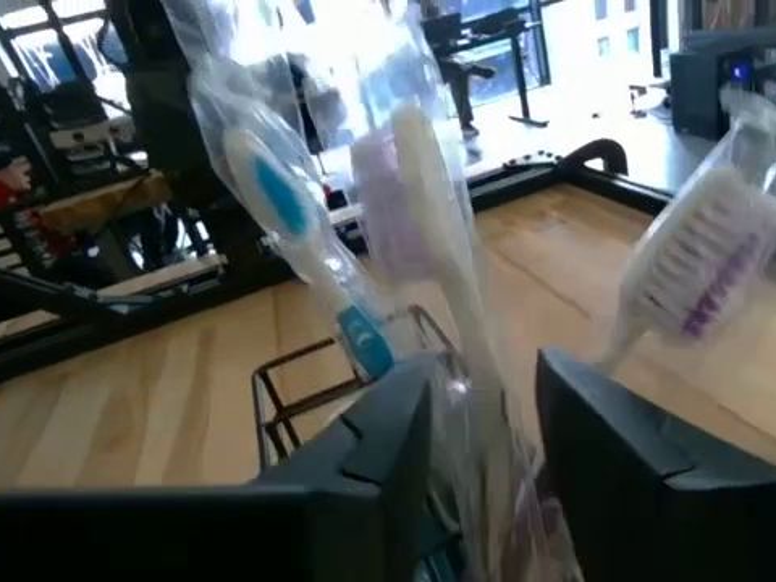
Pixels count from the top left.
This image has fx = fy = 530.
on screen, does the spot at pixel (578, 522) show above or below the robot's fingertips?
The spot at pixel (578, 522) appears below the robot's fingertips in the picture.
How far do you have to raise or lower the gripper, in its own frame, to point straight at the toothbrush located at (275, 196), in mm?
Move 32 mm up.
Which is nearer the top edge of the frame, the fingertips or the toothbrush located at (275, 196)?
The toothbrush located at (275, 196) is closer to the top edge than the fingertips.
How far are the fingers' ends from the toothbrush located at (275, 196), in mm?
65 mm away.
